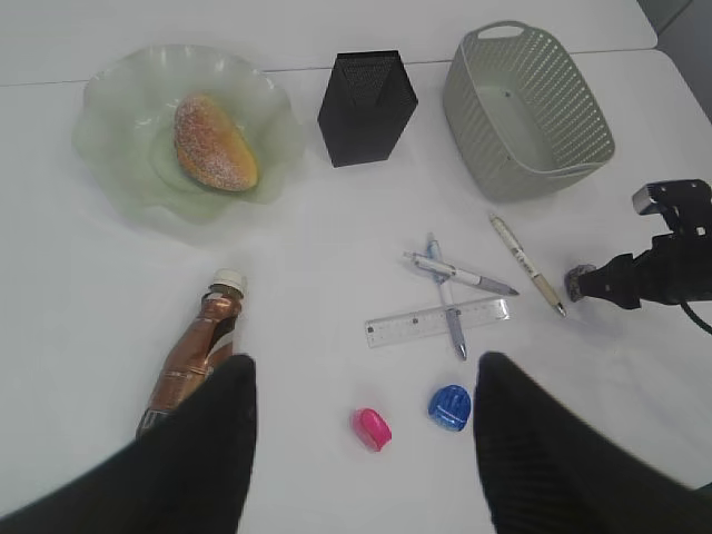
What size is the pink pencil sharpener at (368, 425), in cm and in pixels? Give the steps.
Physical size ≈ 3.9 cm
Edge pixels: (355, 412), (385, 443)
Size in pixels = √((385 - 355)² + (443 - 412)²) = 43 px
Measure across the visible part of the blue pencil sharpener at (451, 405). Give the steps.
Physical size ≈ 4.4 cm
Edge pixels: (441, 426), (461, 386)
Size in pixels = √((461 - 441)² + (426 - 386)²) = 45 px
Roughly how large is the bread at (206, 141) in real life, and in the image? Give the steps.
Physical size ≈ 10.7 cm
Edge pixels: (183, 100), (235, 191)
Size in pixels = √((235 - 183)² + (191 - 100)²) = 105 px
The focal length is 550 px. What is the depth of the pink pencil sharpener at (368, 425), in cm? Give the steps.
Depth = focal length · physical size / size in pixels = 550 · 3.9 / 43 = 49.9 cm
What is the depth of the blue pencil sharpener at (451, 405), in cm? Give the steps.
Depth = focal length · physical size / size in pixels = 550 · 4.4 / 45 = 53.8 cm
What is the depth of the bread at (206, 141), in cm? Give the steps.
Depth = focal length · physical size / size in pixels = 550 · 10.7 / 105 = 56.0 cm
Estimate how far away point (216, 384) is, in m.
0.102
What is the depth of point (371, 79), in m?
0.619
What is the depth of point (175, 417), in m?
0.091
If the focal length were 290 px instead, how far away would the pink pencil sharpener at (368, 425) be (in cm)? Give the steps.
Depth = focal length · physical size / size in pixels = 290 · 3.9 / 43 = 26.3 cm
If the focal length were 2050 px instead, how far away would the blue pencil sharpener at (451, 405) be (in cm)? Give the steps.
Depth = focal length · physical size / size in pixels = 2050 · 4.4 / 45 = 200.4 cm
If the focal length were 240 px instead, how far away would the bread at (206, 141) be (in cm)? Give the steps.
Depth = focal length · physical size / size in pixels = 240 · 10.7 / 105 = 24.5 cm
